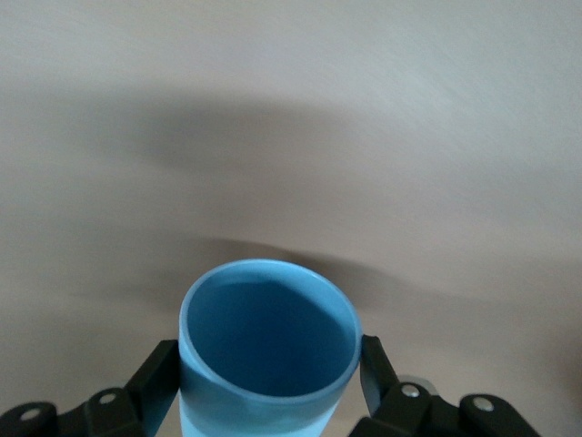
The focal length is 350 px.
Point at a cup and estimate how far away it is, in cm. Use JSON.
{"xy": [269, 340], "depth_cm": 19.1}
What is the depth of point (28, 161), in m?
0.205
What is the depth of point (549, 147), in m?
0.184
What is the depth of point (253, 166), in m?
0.198
